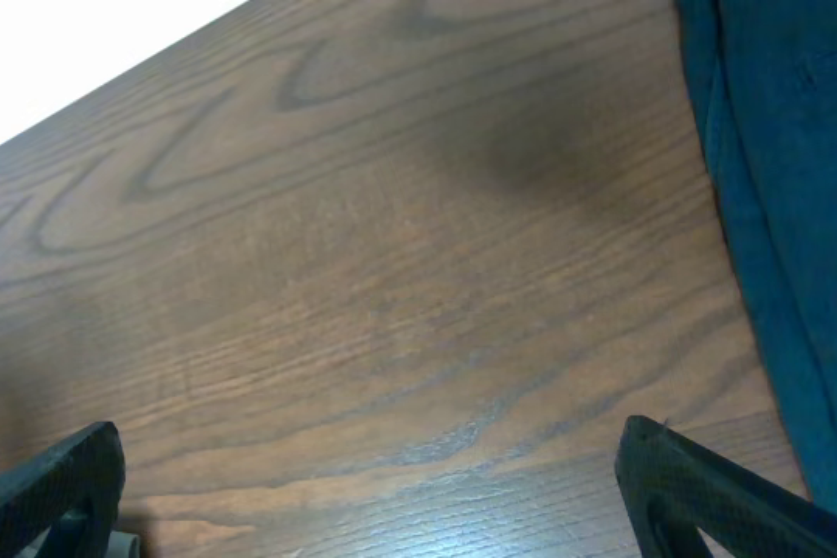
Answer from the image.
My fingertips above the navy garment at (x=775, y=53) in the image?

No.

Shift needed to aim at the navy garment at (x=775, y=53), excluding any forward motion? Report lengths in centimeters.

You'd go 19.0 cm to the right and 7.0 cm up.

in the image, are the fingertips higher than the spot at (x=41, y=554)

Yes.

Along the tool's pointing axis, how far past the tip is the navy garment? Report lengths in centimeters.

Roughly 18.5 cm ahead of the tips.

